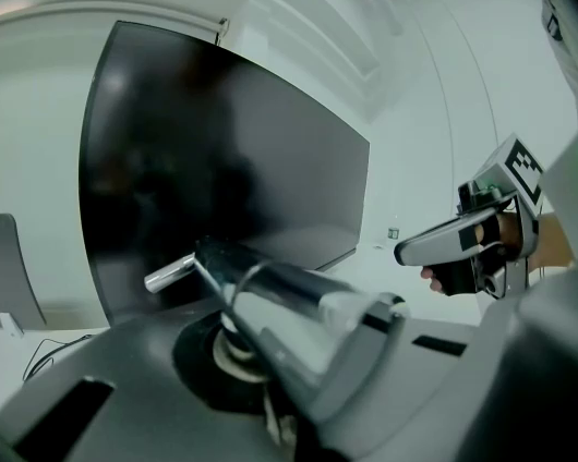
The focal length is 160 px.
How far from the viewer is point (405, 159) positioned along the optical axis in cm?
83.4

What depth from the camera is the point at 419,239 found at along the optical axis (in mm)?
140

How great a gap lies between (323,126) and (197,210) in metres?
0.265

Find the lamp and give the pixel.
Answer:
(288, 300)

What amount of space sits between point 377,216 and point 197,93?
105.5 cm

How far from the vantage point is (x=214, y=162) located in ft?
0.503

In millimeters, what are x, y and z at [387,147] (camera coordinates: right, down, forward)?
(629, -499, 887)

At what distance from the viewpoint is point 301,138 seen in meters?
0.239

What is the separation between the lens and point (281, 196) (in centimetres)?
23.9

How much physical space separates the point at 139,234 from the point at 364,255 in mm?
854

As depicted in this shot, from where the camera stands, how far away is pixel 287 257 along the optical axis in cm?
28.6

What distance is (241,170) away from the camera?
0.180 meters

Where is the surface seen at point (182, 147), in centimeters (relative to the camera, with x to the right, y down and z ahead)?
(-10.1, -7.9, 12.5)

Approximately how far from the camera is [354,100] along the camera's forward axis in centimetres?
78.6

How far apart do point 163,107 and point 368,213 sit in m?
1.088

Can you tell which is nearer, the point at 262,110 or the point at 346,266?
the point at 262,110

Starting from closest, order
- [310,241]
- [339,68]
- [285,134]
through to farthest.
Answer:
[285,134]
[310,241]
[339,68]

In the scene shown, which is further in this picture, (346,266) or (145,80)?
(346,266)
